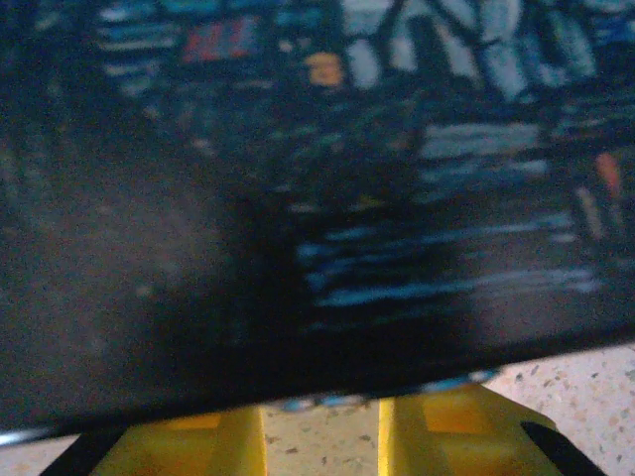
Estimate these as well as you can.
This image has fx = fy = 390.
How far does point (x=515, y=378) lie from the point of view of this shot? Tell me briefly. The z-distance from the camera to point (x=515, y=378) is 113 millimeters.
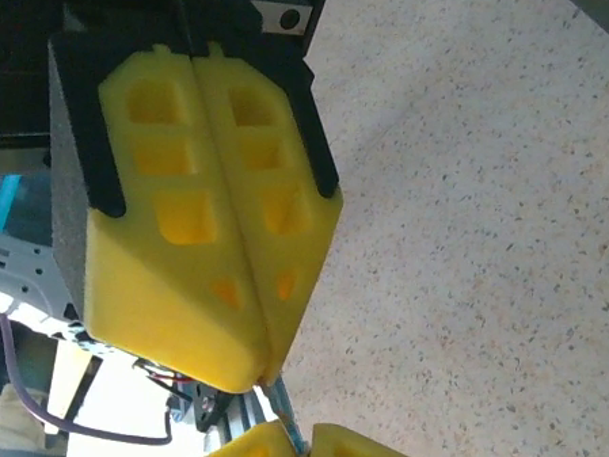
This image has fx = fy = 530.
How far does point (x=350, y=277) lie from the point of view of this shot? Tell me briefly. The z-distance from the camera to point (x=350, y=277) is 370 millimeters.
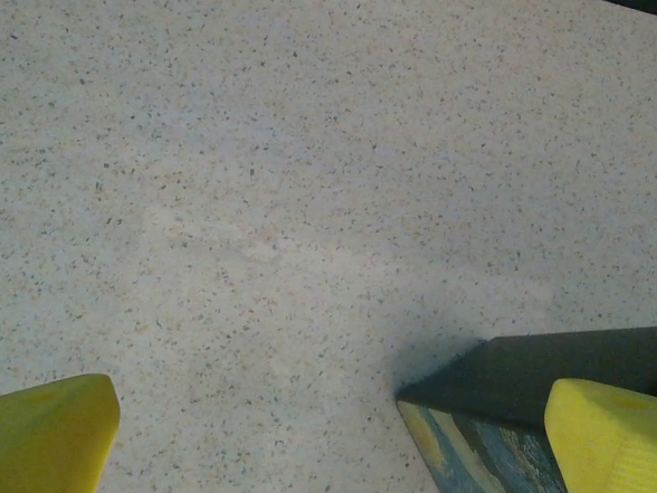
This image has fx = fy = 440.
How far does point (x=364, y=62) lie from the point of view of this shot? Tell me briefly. The z-distance from the camera to point (x=364, y=62) is 349 millimeters.
